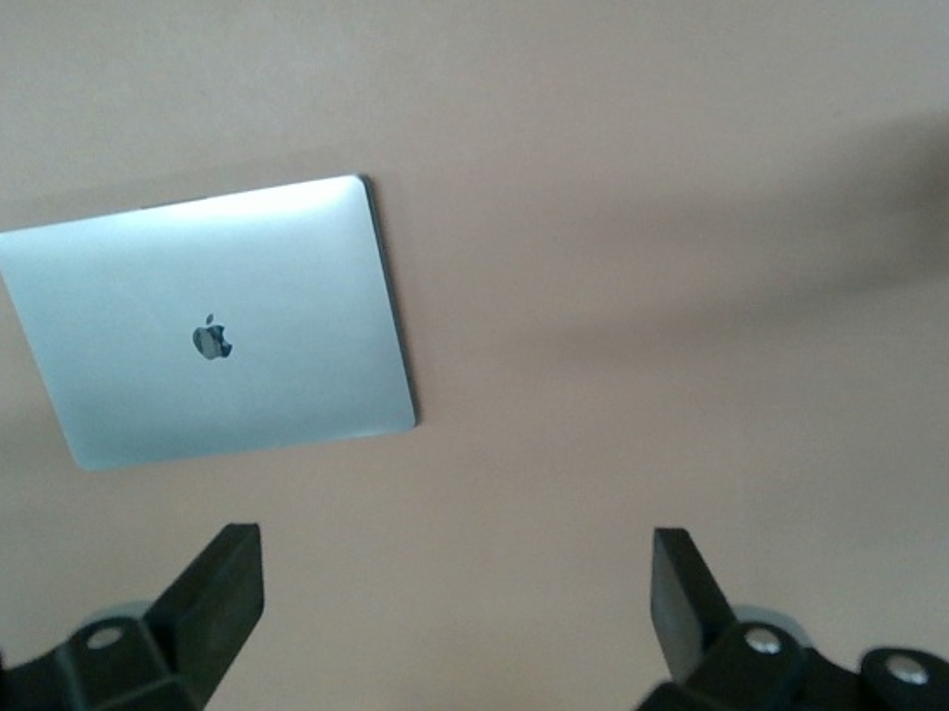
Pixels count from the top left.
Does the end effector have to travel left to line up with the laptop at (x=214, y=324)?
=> yep
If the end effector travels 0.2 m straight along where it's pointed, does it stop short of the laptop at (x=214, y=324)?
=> yep
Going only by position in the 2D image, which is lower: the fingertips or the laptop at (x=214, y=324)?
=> the fingertips
